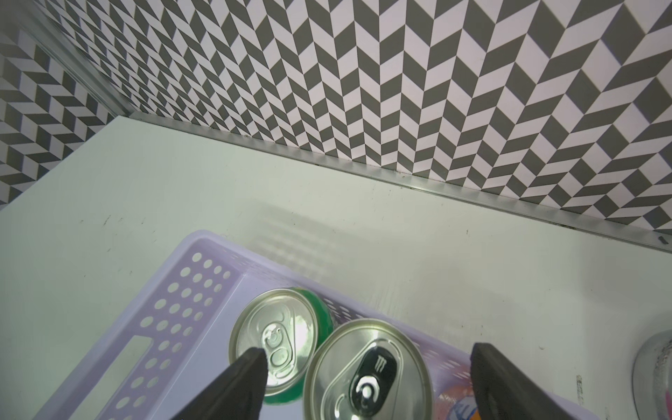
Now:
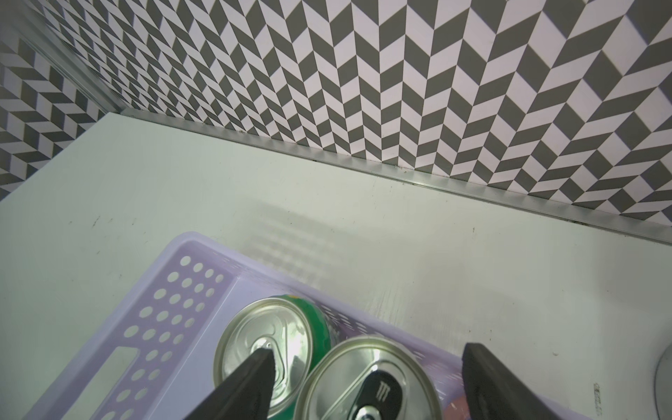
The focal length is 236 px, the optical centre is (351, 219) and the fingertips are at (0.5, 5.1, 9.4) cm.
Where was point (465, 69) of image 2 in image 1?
[459, 82]
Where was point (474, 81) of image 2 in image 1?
[467, 93]
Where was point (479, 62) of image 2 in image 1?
[471, 76]
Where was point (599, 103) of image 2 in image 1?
[581, 115]
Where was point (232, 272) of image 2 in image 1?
[239, 269]
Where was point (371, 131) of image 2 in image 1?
[371, 138]
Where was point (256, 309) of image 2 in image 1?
[267, 299]
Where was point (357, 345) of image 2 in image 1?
[358, 326]
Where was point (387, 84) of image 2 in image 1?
[387, 94]
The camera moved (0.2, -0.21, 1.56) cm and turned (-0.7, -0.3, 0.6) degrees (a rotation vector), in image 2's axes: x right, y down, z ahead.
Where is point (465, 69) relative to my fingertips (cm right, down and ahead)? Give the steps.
Match in image 1: (459, 82)
Lens distortion: small
Corrected for the turn = (459, 82) rotated by (0.7, 0.3, -0.6) degrees = (460, 77)
Disparity in y = 77 - 69 = 8 px, too small to triangulate
Depth: about 21.0 cm
Right of the camera: about 10.1 cm
Down from the camera: about -12.5 cm
From the fingertips = (right, down, depth) - fingertips = (10.1, -12.5, 21.0) - (0.5, 5.1, 9.4) = (9.6, -17.6, 11.6) cm
Would the fingertips close on that exact spot? no
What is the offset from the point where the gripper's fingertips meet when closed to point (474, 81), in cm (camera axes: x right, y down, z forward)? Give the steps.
Match in image 1: (467, 93)
Lens distortion: small
Corrected for the turn = (467, 93) rotated by (0.7, 0.3, -0.6) degrees = (468, 88)
Disparity in y = 88 - 81 = 7 px, too small to triangulate
Depth: about 21.6 cm
Right of the camera: about 11.2 cm
Down from the camera: about -11.8 cm
From the fingertips = (right, down, depth) - fingertips = (11.2, -11.8, 21.6) - (0.5, 5.1, 9.4) = (10.7, -16.9, 12.2) cm
Would the fingertips close on that exact spot? no
